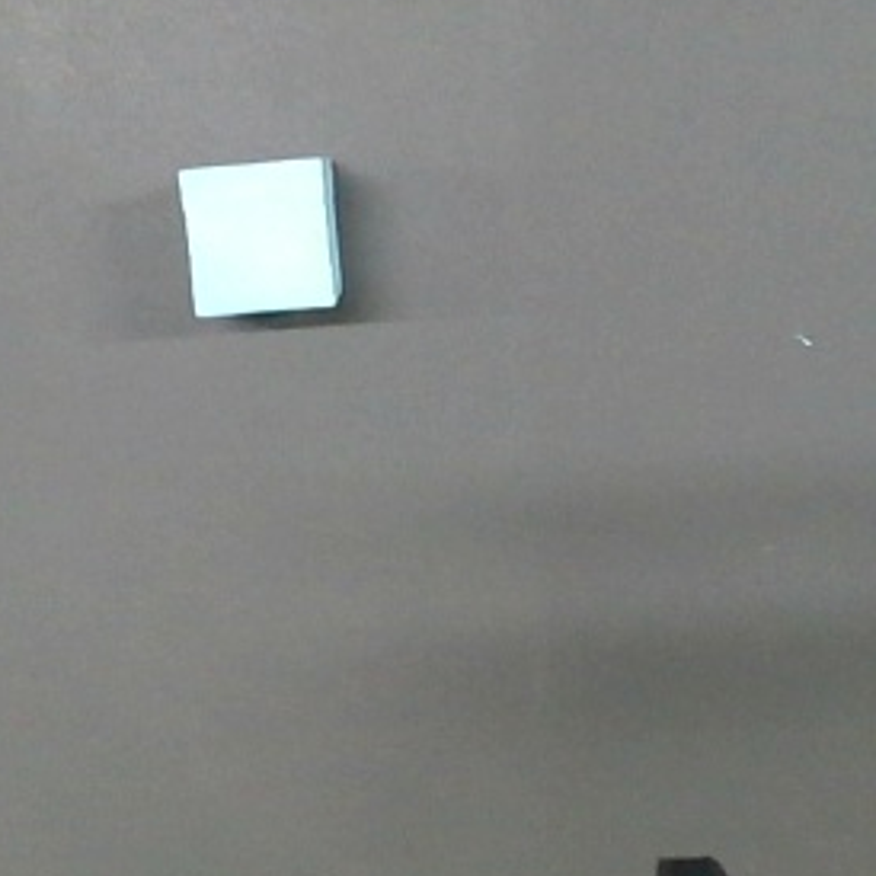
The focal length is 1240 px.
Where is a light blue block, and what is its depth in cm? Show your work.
Pixel: (257, 219)
Opposite edges: (255, 165), (267, 312)
Apparent span = √((267 − 255)² + (312 − 165)²) = 147 px
Physical span ≈ 5.9 cm
Distance = focal length × physical span ÷ apparent span = 1240 × 5.9 ÷ 147 = 49.8 cm
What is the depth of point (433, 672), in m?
0.60
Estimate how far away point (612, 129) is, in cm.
54.6
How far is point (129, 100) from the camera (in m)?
0.55
